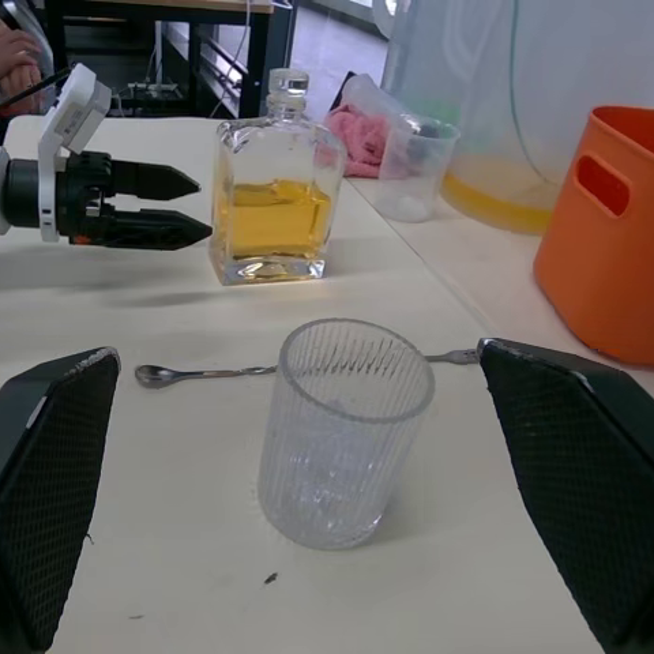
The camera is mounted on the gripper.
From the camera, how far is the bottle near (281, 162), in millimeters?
400 mm

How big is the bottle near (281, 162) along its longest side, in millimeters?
162 mm

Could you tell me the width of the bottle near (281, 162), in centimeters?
9.6 cm

